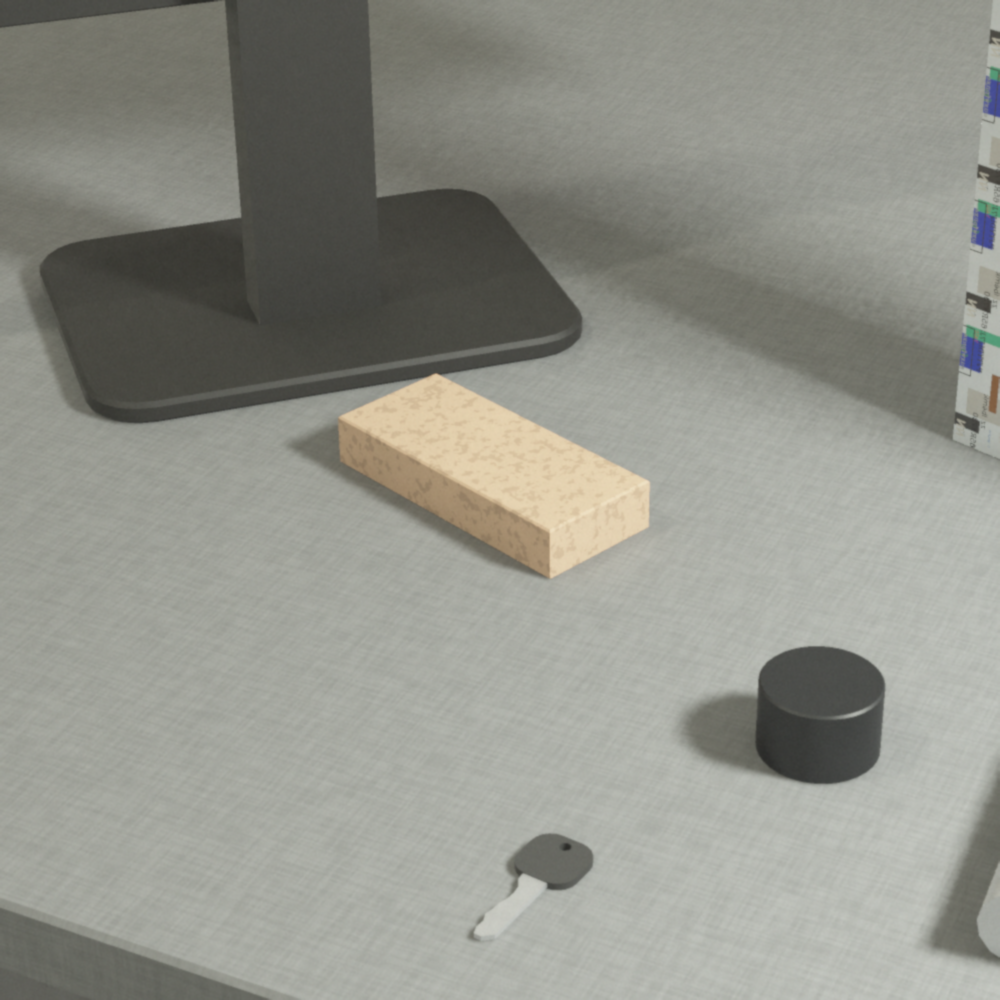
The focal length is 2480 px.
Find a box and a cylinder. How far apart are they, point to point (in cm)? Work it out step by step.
Box: pixel (495, 474), depth ≈ 94.7 cm
Cylinder: pixel (819, 714), depth ≈ 80.1 cm
Difference in the image plane ≈ 13.1 cm
Depth difference = 94.7 - 80.1 = 14.6 cm
Straight-line distance = √(difference in the image plane² + depth difference²) = √(13.1² + 14.6²) = 19.6 cm
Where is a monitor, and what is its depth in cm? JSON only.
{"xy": [302, 248], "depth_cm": 107.1}
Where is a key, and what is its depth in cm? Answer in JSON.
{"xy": [538, 876], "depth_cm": 77.2}
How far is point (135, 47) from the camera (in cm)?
140.4
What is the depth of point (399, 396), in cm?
100.1
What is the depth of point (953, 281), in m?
1.13
